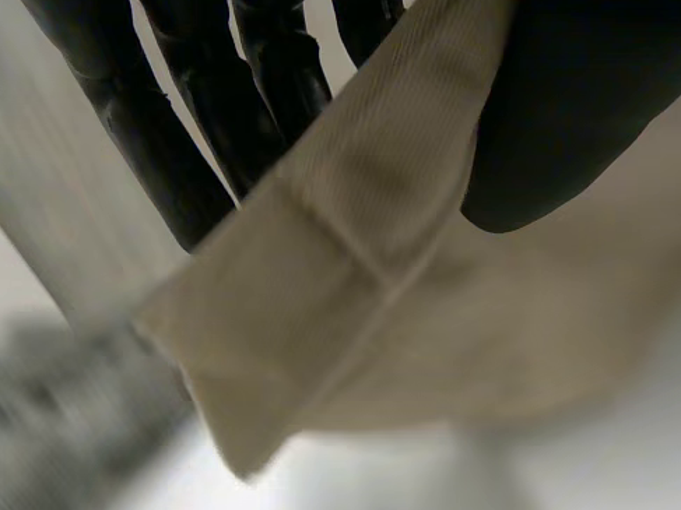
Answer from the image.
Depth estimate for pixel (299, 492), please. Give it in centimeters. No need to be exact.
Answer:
29cm.
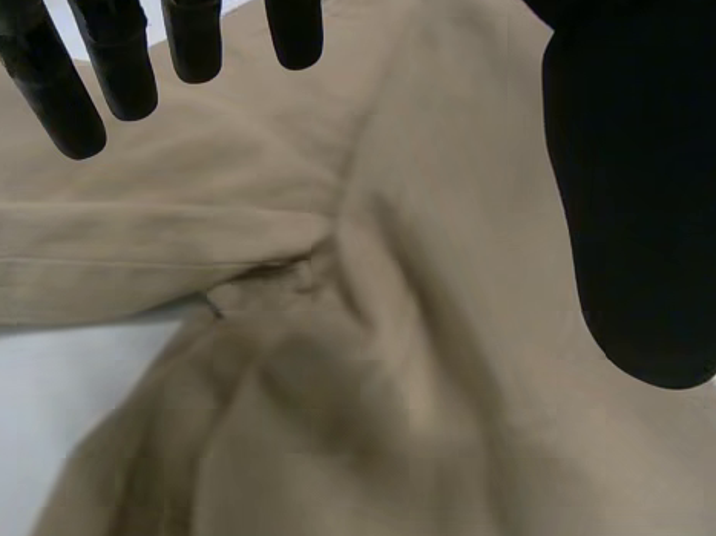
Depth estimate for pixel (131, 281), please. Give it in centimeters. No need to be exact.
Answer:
27cm.
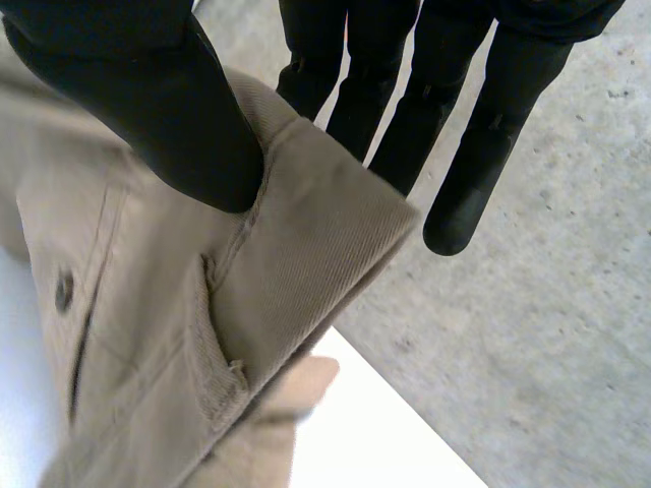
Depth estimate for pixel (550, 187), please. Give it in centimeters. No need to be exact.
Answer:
61cm.
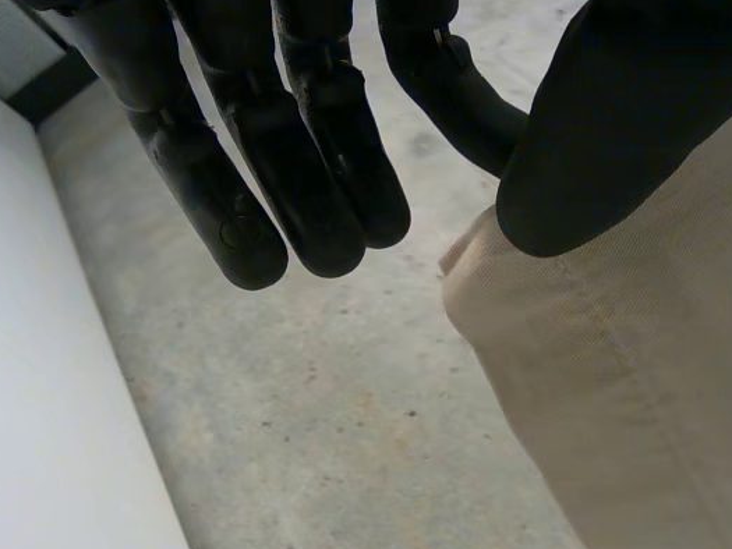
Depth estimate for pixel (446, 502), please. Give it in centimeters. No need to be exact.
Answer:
53cm.
